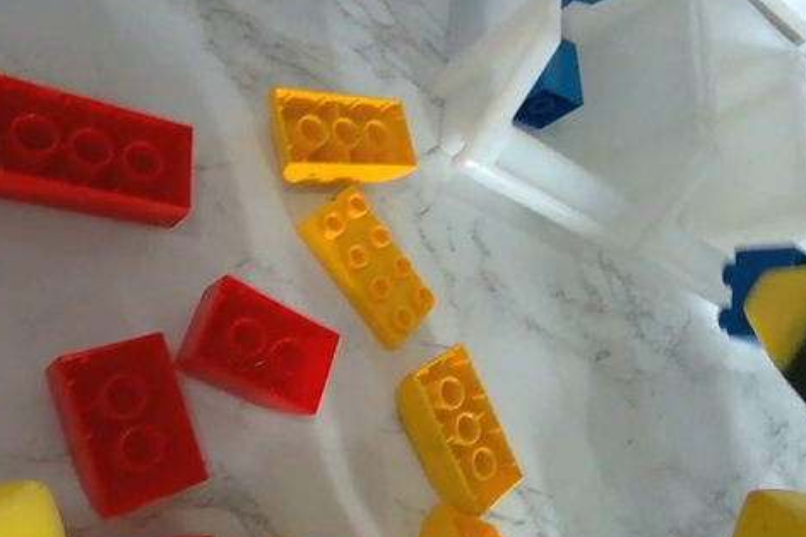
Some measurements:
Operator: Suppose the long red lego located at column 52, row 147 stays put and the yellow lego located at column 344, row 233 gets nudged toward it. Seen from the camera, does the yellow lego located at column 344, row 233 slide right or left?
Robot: left
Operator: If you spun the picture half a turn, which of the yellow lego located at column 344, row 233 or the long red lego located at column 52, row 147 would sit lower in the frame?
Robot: the long red lego
